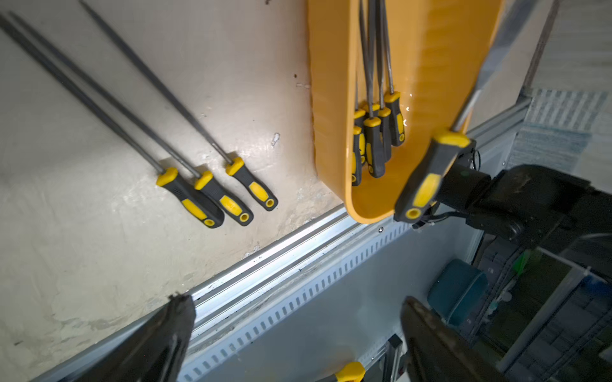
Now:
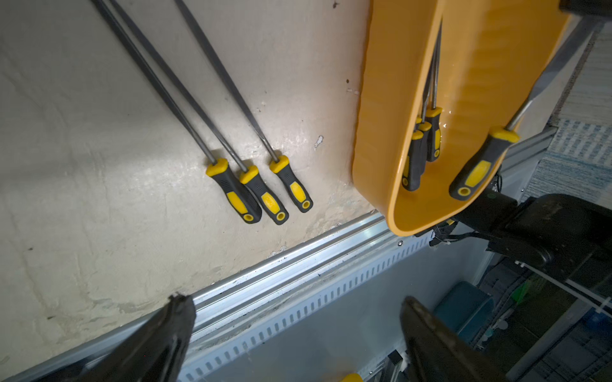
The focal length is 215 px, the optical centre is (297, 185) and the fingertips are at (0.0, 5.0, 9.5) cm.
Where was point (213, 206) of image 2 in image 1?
[172, 215]
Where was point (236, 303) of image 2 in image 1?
[216, 307]
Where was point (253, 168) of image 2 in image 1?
[207, 173]
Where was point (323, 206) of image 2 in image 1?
[292, 202]
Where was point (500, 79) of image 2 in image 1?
[453, 57]
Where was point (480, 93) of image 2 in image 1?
[437, 73]
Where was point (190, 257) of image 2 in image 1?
[157, 267]
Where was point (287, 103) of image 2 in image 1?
[233, 105]
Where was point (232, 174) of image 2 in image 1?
[185, 181]
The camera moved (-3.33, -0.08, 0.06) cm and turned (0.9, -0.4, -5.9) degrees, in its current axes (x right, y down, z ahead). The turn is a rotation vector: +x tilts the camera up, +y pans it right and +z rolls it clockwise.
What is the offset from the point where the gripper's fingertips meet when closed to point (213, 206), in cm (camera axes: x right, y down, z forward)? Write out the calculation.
In image 1: (172, 215)
Lens distortion: small
With the camera's turn undone = (172, 215) rotated by (-0.9, 0.4, 5.9) degrees = (171, 205)
Shift in x = 171 - 213 = -42 px
Pixels from centre = 171 - 297 = -126 px
Depth = (focal length × move right - pixels from centre × move ahead) / shift = (215 × (-3.33) - (-126) × 0.06) / (-42) = (-715.95 - (-7.56)) / (-42) = -708.39 / (-42) = 16.9 cm
Right of the camera ≈ -6.6 cm
Down from the camera ≈ 1.5 cm
From the fingertips = (right, down, depth) - fingertips = (-6.6, 1.5, 16.9) - (0.0, 5.0, 9.5) = (-6.6, -3.5, 7.4) cm
Would closing now pinch that exact spot? no
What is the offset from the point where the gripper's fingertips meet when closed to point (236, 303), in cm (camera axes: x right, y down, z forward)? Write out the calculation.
In image 1: (216, 307)
Lens distortion: small
With the camera's turn undone = (216, 307) rotated by (-0.9, 0.4, 5.9) degrees = (205, 302)
Shift in x = 205 - 236 = -31 px
Pixels from centre = 205 - 297 = -92 px
Depth = (focal length × move right - pixels from centre × move ahead) / shift = (215 × (-3.33) - (-92) × 0.06) / (-31) = (-715.95 - (-5.52)) / (-31) = -710.43 / (-31) = 22.9 cm
Right of the camera ≈ -6.5 cm
Down from the camera ≈ 11.8 cm
From the fingertips = (right, down, depth) - fingertips = (-6.5, 11.8, 22.9) - (0.0, 5.0, 9.5) = (-6.5, 6.8, 13.4) cm
Would closing now pinch that exact spot? no
